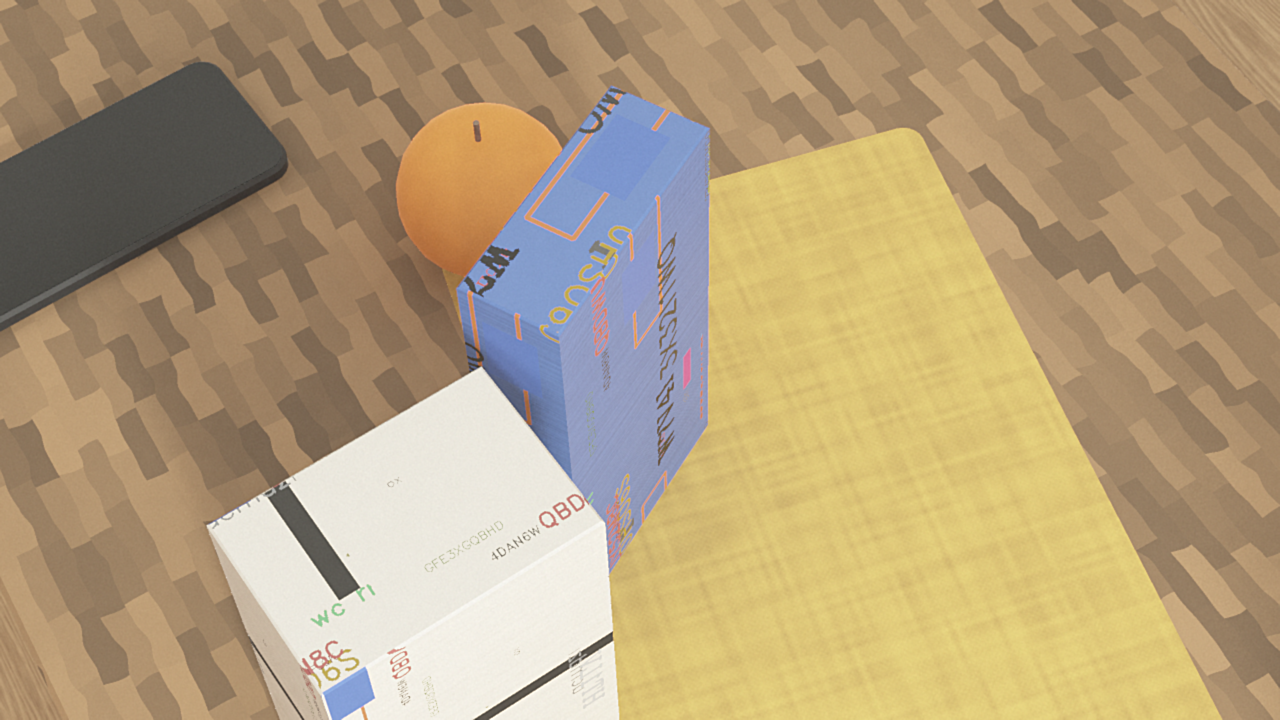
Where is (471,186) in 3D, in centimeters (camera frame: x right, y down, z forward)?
(-6.4, -6.5, 83.7)

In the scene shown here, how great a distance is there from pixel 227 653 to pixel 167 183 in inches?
8.37

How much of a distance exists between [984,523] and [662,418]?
13.0 cm

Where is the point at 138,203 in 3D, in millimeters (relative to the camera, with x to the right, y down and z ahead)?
(-203, -63, 901)

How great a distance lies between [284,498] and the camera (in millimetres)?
637

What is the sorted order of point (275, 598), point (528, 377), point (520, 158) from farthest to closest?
1. point (520, 158)
2. point (528, 377)
3. point (275, 598)

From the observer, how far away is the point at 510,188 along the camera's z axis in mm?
839

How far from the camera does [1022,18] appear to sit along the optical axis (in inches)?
37.66

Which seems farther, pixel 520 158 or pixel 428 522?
pixel 520 158

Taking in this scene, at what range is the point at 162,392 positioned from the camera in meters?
0.86

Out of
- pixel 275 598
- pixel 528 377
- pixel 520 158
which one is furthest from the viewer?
pixel 520 158

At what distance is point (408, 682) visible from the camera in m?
0.63

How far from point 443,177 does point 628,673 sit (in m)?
0.20

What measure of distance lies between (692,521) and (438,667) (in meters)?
0.21

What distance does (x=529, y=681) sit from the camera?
26.68 inches

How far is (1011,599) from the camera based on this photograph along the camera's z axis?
2.635ft

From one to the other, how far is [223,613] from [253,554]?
0.19m

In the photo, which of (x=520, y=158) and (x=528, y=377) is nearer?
(x=528, y=377)

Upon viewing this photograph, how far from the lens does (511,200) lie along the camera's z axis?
2.754ft

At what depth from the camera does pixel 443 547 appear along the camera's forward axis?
62.7 centimetres

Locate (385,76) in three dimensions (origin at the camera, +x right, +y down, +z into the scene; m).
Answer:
(-0.108, -0.121, 0.946)

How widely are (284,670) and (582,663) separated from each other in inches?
3.75
